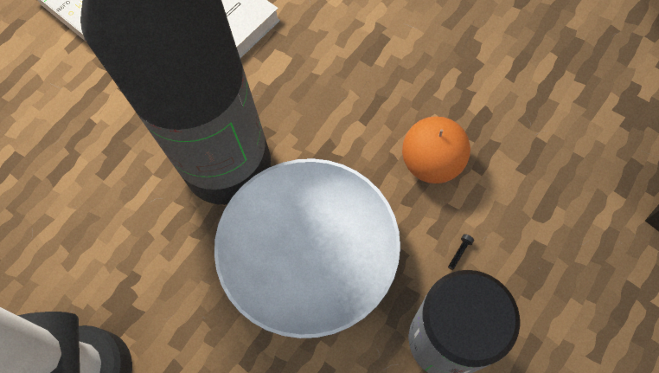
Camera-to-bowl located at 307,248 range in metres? 0.539 m
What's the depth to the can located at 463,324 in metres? 0.391 m
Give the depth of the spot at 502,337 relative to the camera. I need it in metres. 0.387 m
